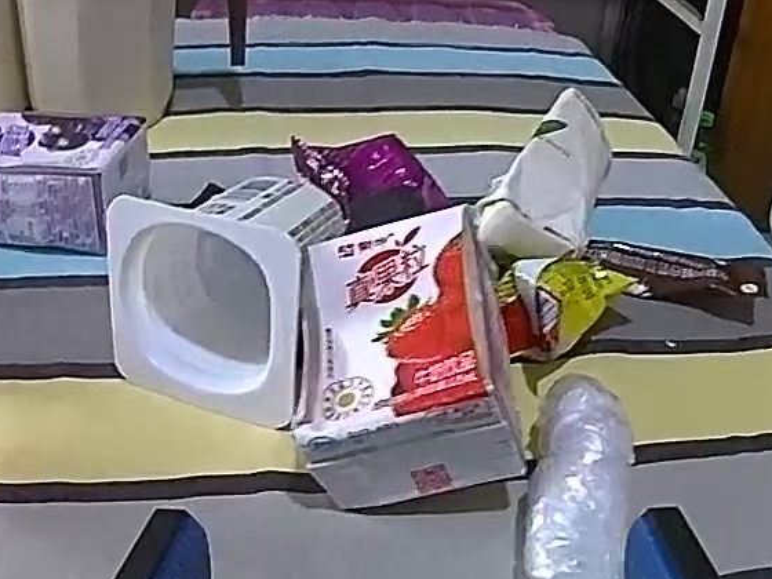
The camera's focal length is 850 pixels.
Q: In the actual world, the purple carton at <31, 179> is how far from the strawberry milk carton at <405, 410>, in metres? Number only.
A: 0.185
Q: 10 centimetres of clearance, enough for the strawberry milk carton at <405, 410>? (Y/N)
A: Y
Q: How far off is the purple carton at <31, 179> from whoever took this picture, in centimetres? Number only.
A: 29.2
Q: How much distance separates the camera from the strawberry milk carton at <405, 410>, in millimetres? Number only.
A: 199
